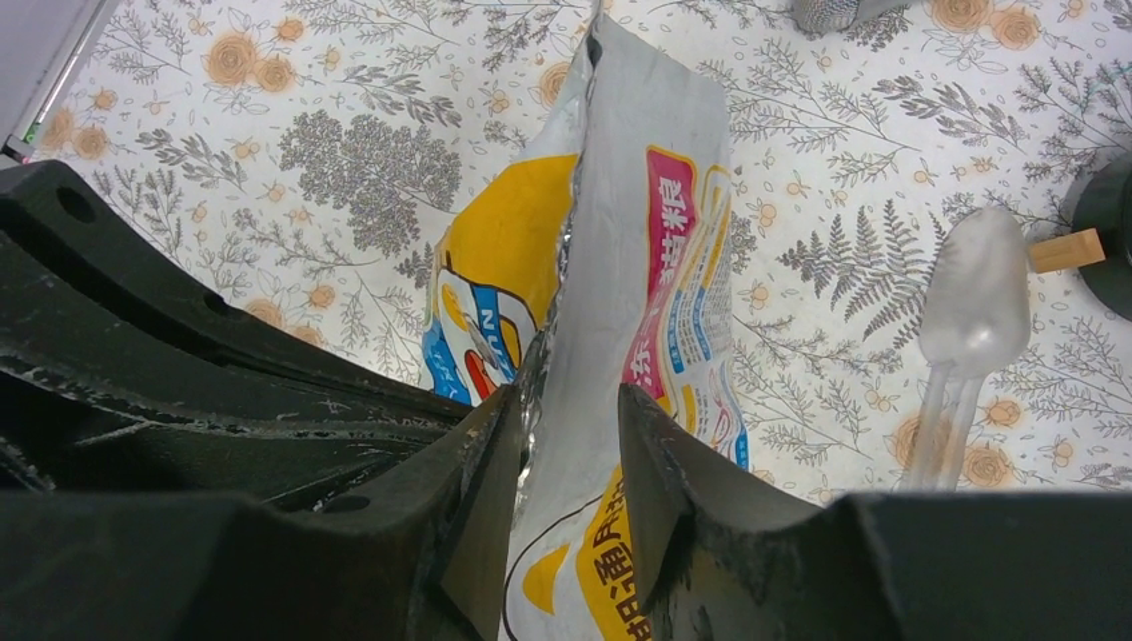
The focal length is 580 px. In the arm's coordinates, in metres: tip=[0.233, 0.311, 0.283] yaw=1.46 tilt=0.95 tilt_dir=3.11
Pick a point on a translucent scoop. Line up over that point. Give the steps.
Translucent scoop: at (976, 306)
Spot straight below the gripper: (616, 380)
Gap right in the image ≈ 0.240 m
Gap up in the image ≈ 0.049 m
Image right, in the arm's axes = (cos(yaw), sin(yaw)) = (cos(1.46), sin(1.46)) = (0.111, 0.994)
Image up, in the arm's axes = (-sin(yaw), cos(yaw)) = (-0.994, 0.111)
Move = gap right × image right + gap up × image up = 0.240 × (0.111, 0.994) + 0.049 × (-0.994, 0.111) = (-0.022, 0.244) m
New position = tip + move = (0.233, 0.311) + (-0.022, 0.244) = (0.211, 0.555) m
Length of the move = √((-0.022)² + 0.244²) = 0.245 m
Lined up to begin with (within 0.02 m)? 0.245 ≥ 0.02, so no
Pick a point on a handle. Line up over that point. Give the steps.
Handle: at (929, 441)
Spot straight below the gripper: (616, 380)
Gap right in the image ≈ 0.212 m
Gap up in the image ≈ -0.041 m
Image right, in the arm's axes = (cos(yaw), sin(yaw)) = (cos(1.46), sin(1.46)) = (0.111, 0.994)
Image up, in the arm's axes = (-sin(yaw), cos(yaw)) = (-0.994, 0.111)
Move = gap right × image right + gap up × image up = 0.212 × (0.111, 0.994) + (-0.041) × (-0.994, 0.111) = (0.064, 0.206) m
New position = tip + move = (0.233, 0.311) + (0.064, 0.206) = (0.297, 0.517) m
Length of the move = √(0.064² + 0.206²) = 0.216 m
Lined up to begin with (within 0.02 m)? 0.216 ≥ 0.02, so no
